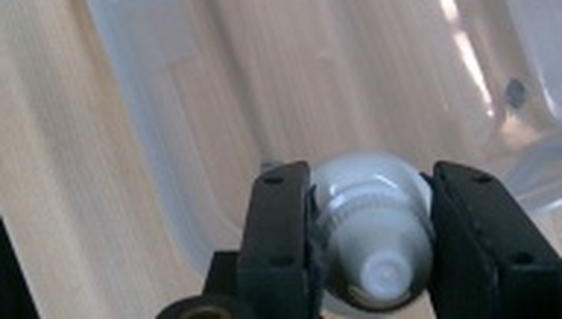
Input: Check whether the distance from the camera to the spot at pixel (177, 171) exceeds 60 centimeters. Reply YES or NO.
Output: NO
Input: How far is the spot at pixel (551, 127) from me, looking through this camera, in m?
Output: About 0.292 meters
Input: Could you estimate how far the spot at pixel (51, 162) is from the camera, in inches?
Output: About 11.1 inches
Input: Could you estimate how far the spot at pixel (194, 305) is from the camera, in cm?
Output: About 7.4 centimeters
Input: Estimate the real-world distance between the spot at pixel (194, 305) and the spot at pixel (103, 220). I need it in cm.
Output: About 21.9 centimeters
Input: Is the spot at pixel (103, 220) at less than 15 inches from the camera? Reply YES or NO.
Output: YES
